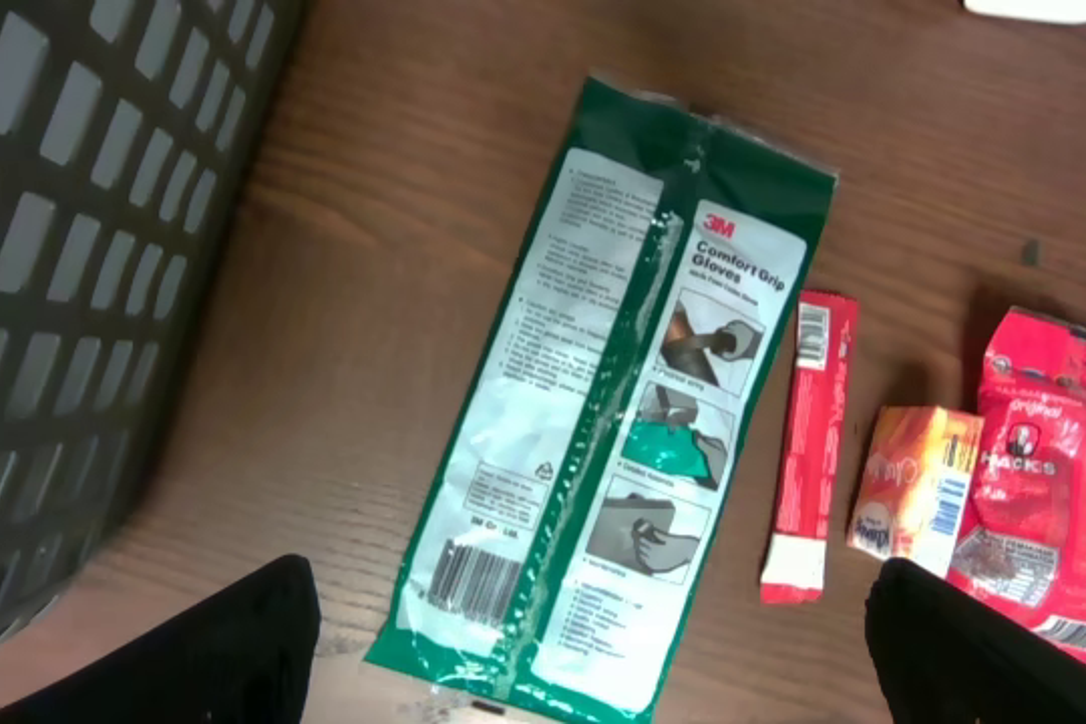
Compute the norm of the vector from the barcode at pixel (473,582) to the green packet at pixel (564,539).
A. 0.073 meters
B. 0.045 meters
B
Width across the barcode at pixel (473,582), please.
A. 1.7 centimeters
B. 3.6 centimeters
B
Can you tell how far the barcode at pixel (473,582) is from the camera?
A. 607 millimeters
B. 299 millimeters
B
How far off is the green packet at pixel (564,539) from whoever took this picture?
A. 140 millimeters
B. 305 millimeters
B
